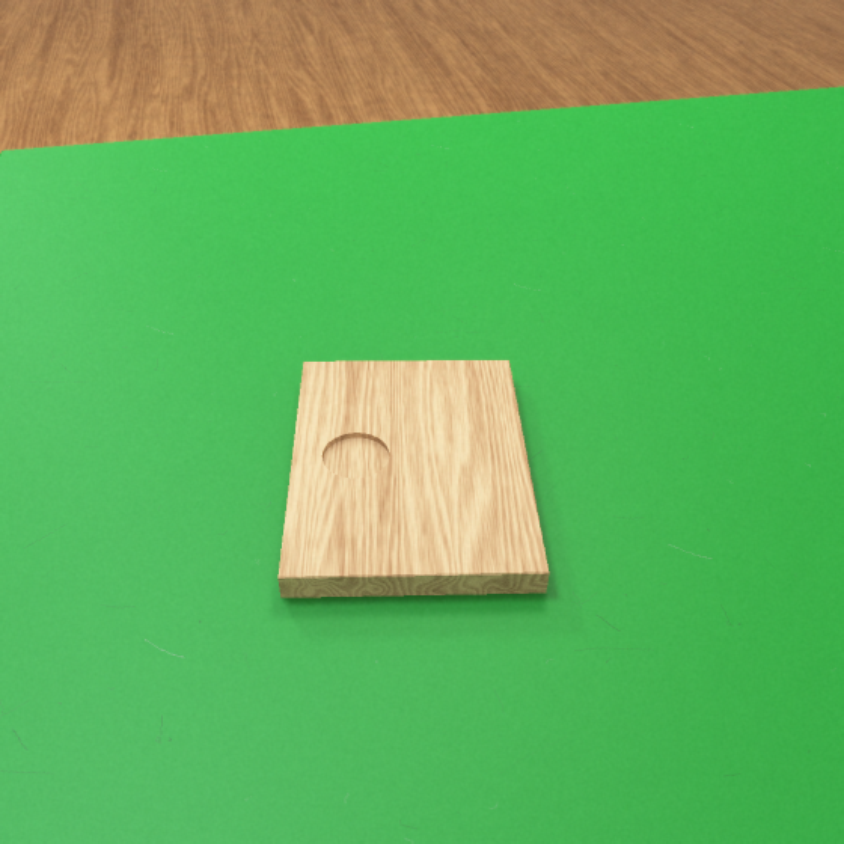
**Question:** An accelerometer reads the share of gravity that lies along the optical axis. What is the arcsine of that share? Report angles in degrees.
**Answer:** 40°

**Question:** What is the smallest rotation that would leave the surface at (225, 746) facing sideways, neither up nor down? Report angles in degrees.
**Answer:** 90°

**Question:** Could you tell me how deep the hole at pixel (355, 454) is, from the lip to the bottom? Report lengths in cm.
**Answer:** 0.3 centimeters

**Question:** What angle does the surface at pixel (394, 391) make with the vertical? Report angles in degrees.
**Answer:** 90°

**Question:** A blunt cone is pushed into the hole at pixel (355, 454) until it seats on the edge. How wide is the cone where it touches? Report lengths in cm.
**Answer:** 2.9 centimeters

